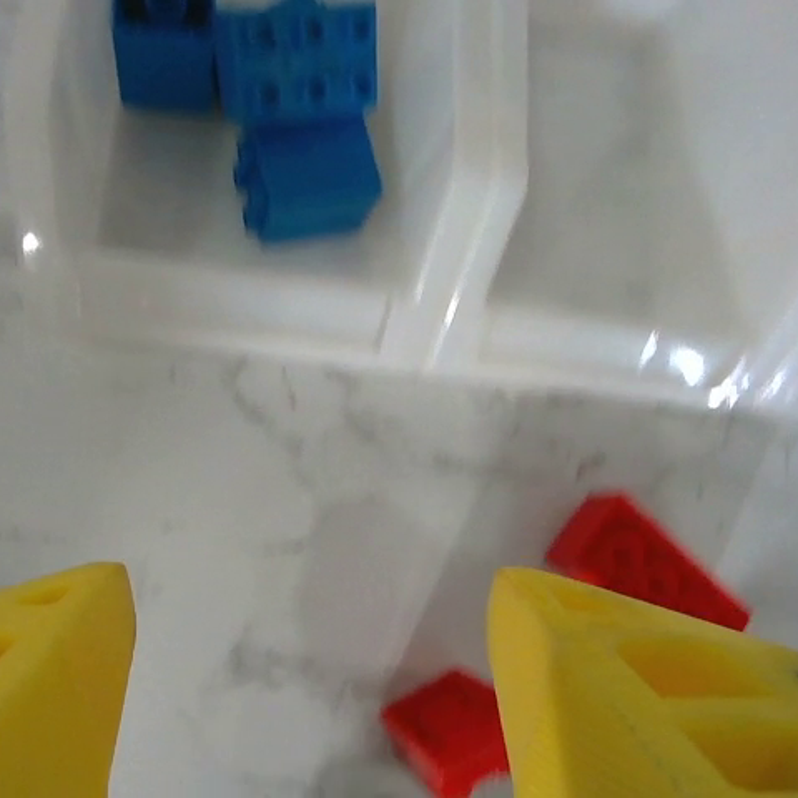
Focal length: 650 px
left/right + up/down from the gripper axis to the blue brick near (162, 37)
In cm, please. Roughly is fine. 5 centimetres left; 7 centimetres up
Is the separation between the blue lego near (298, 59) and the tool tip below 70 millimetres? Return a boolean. false
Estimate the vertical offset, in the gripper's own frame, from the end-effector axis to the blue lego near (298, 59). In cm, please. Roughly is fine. 7 centimetres up
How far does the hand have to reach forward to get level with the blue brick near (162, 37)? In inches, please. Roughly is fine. approx. 6 inches
